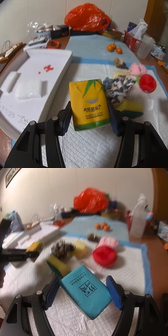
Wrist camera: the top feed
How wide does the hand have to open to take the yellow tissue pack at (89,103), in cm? 4.9 cm
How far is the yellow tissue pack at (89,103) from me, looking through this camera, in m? 0.101 m
